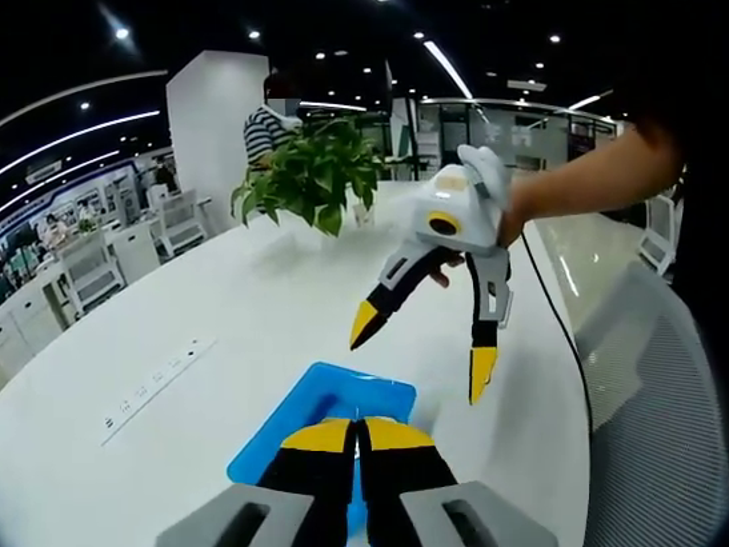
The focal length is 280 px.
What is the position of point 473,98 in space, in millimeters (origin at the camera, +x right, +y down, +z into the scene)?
(2317, -3731, 4793)

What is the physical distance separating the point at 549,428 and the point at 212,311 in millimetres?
615

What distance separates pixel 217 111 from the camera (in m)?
2.422

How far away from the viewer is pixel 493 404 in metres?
0.279

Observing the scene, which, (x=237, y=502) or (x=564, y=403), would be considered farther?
(x=564, y=403)

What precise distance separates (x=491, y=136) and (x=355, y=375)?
629.5 centimetres

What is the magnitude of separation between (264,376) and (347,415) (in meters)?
0.139

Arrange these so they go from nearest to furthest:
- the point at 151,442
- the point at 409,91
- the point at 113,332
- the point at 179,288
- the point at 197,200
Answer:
the point at 151,442 → the point at 113,332 → the point at 179,288 → the point at 197,200 → the point at 409,91

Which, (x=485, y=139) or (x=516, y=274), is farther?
(x=485, y=139)

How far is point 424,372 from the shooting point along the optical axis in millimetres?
344

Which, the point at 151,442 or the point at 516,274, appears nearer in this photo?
the point at 151,442

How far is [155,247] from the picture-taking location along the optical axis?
2107 mm

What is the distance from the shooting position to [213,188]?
8.809 ft

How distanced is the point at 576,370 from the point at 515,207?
252mm

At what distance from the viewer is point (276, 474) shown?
6.0cm

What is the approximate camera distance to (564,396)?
263 mm

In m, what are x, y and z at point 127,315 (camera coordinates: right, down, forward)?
(-0.621, 0.098, 0.538)

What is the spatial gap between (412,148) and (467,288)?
1.642m

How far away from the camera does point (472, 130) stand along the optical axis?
5.174 m

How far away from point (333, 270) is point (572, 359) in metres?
0.517

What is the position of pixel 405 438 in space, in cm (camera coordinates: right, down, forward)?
(1.5, 5.6, 8.4)

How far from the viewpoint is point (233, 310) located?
0.522 meters

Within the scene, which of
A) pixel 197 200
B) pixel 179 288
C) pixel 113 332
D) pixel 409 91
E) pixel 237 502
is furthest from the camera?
pixel 409 91
